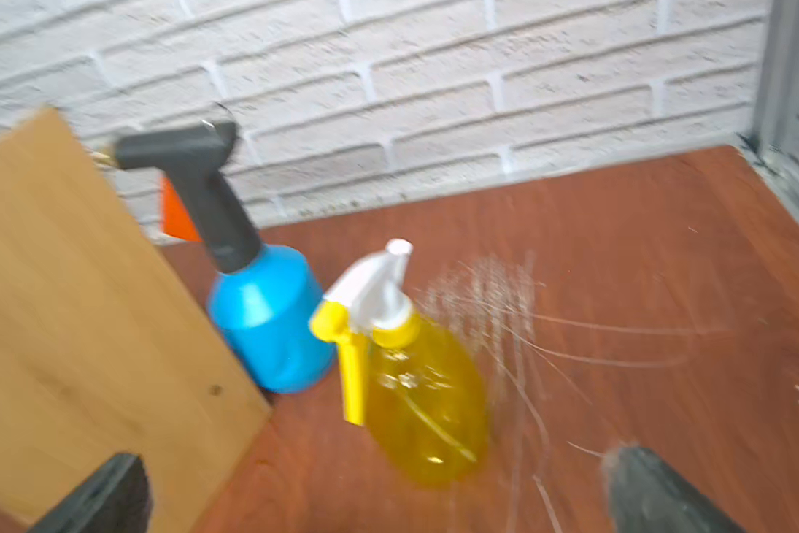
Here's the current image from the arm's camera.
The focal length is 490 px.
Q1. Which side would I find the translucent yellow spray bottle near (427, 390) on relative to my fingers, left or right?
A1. right

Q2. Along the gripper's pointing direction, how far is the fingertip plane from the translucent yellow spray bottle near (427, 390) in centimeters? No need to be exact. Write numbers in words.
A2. seventeen centimetres

